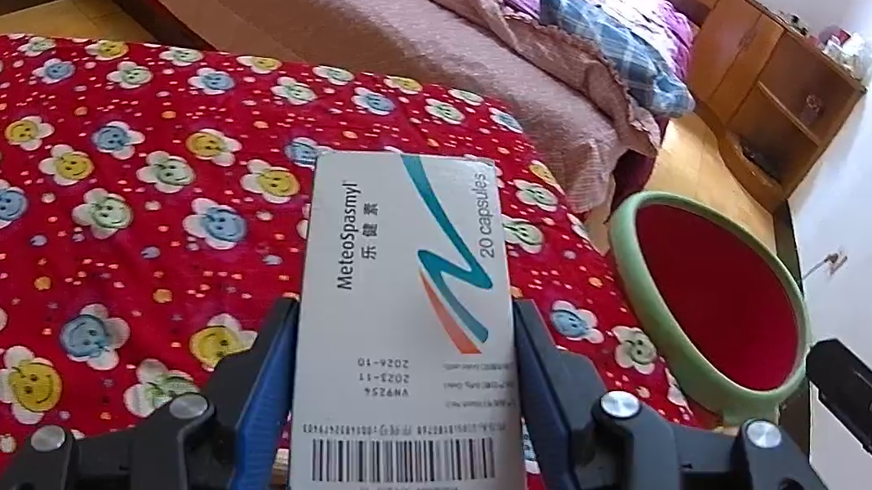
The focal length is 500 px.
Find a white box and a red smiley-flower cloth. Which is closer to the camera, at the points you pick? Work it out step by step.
White box: at (407, 320), depth ~ 10.7 cm
Red smiley-flower cloth: at (50, 213), depth ~ 24.8 cm
Depths: 10.7 < 24.8
Closer: white box
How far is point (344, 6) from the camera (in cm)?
96.6
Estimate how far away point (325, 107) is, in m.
0.430
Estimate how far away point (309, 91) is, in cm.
44.0
